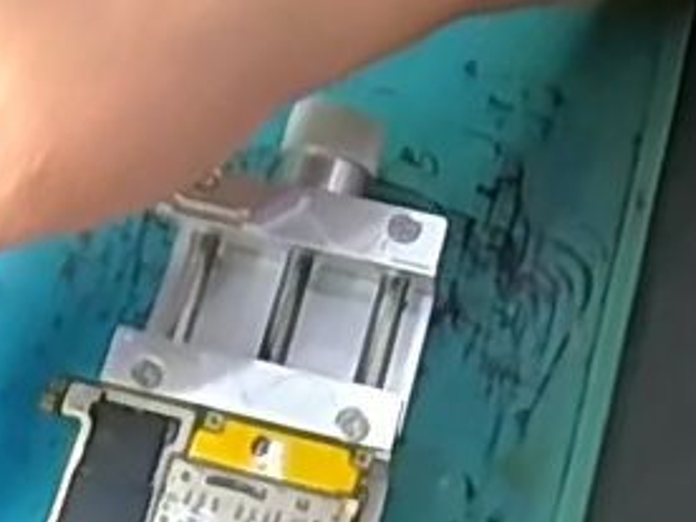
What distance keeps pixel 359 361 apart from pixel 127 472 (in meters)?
0.057

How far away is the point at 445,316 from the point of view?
30.4 cm

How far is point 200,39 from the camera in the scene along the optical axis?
219mm

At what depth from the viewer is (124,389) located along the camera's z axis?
0.878 feet

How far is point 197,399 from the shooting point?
266 mm

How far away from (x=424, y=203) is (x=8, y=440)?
0.337ft

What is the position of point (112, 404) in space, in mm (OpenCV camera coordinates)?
(-45, 27, 267)

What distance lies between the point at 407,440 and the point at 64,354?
7.6 cm

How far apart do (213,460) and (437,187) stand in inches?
3.36

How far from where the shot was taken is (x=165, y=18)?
0.216 meters

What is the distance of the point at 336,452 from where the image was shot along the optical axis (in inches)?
10.36

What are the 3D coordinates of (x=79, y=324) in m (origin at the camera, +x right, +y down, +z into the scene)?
(-0.058, 0.014, 0.304)

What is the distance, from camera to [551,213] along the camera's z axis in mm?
310

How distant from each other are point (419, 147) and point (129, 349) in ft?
0.276

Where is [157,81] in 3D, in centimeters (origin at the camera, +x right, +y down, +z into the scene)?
(-2.9, -2.7, 21.7)

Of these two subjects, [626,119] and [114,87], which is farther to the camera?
[626,119]

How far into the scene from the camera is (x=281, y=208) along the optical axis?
279 millimetres

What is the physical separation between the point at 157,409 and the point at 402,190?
8.0cm

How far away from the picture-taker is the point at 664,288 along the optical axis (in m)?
0.307
